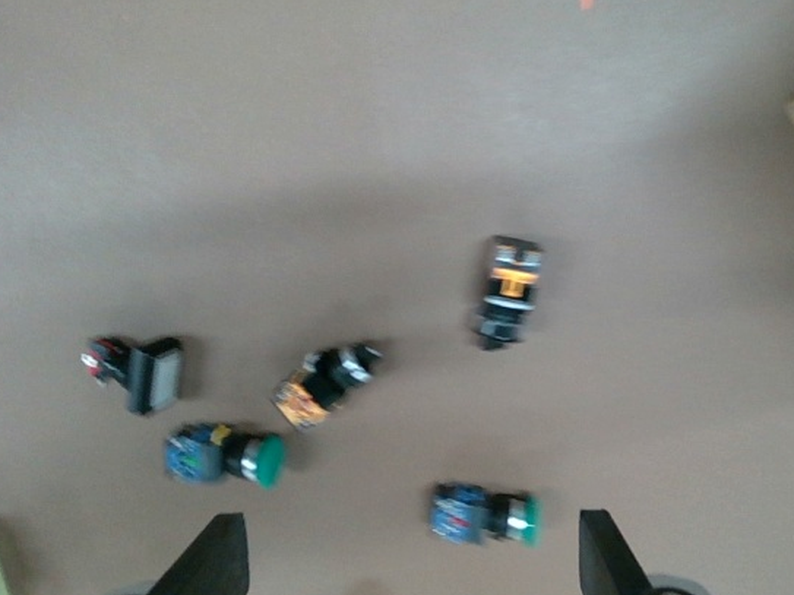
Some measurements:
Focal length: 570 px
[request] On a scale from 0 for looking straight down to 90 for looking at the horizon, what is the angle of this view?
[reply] 15°
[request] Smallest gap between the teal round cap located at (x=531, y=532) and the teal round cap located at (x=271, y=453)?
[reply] 18 cm
